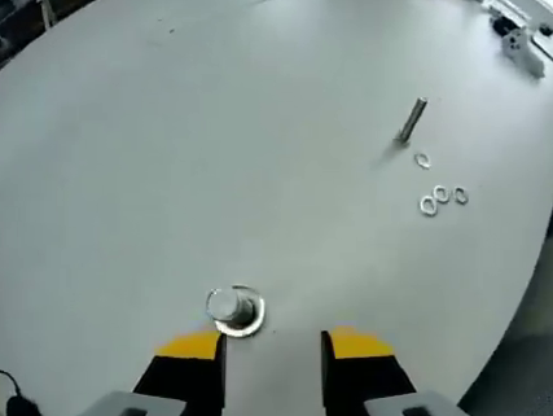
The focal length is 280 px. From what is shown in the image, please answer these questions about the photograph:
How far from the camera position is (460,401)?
0.143 meters

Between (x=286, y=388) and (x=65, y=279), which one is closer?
(x=286, y=388)

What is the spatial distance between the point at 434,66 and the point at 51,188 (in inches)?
20.65

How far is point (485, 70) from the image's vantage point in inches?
12.95

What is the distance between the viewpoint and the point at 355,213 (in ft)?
0.707

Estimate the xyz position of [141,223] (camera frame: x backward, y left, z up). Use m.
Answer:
(-0.213, 0.114, -0.013)

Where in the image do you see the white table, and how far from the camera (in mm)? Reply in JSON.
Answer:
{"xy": [228, 128], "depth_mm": 254}

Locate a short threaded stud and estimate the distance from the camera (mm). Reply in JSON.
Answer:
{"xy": [236, 309], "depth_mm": 125}

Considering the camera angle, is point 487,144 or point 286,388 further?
point 487,144

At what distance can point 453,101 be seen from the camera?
28.1 centimetres

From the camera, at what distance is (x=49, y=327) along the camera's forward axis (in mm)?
168

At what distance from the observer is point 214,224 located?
212 millimetres

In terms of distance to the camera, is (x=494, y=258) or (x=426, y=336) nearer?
(x=426, y=336)

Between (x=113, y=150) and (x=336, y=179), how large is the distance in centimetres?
22.6

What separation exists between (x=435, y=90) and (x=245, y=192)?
0.914ft

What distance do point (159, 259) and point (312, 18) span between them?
0.405m

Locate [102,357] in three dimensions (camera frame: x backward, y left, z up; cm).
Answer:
(-16.3, 13.8, -11.9)

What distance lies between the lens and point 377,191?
0.736 ft

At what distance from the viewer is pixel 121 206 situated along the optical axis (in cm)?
21.9
